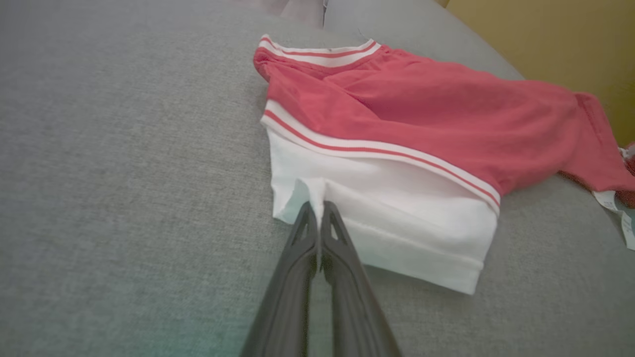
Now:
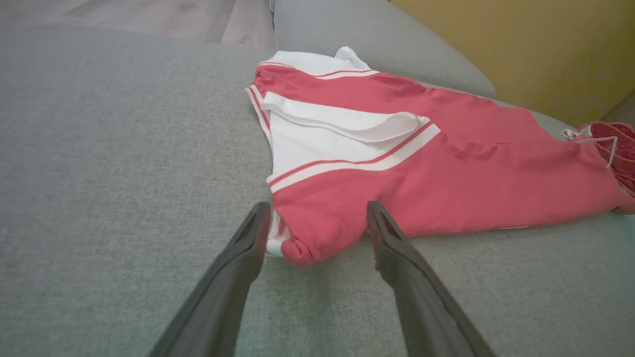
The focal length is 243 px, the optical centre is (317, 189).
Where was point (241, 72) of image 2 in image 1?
[280, 31]
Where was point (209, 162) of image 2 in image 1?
[234, 89]
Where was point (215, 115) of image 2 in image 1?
[248, 56]
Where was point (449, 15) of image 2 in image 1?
[505, 25]
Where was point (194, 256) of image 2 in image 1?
[202, 153]
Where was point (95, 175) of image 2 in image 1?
[133, 79]
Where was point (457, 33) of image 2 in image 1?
[510, 44]
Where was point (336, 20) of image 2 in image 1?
[384, 12]
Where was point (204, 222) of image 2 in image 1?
[218, 131]
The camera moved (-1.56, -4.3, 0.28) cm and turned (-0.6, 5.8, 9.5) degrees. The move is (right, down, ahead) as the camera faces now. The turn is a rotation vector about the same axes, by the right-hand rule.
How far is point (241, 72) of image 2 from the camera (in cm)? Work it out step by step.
Same point in image 1: (280, 31)
Lens distortion: small
Corrected for the turn = (280, 31) rotated by (0.6, -5.8, -9.5) degrees = (227, 34)
Disparity in y = 34 - 72 = -38 px
Pixels from centre = 34 - 189 = -155 px
Depth = (focal length × move down - pixels from centre × move ahead) / disparity = (243 × (-4.3) - (-155) × 0.28) / (-38) = (-1044.9 - (-43.4)) / (-38) = -1001.5 / (-38) = 26.4 cm
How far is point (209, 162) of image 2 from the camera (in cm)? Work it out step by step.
Same point in image 1: (234, 89)
Lens distortion: small
Corrected for the turn = (234, 89) rotated by (0.6, -5.8, -9.5) degrees = (188, 99)
Disparity in y = 99 - 162 = -63 px
Pixels from centre = 99 - 189 = -90 px
Depth = (focal length × move down - pixels from centre × move ahead) / disparity = (243 × (-4.3) - (-90) × 0.28) / (-63) = (-1044.9 - (-25.2)) / (-63) = -1019.7 / (-63) = 16.2 cm
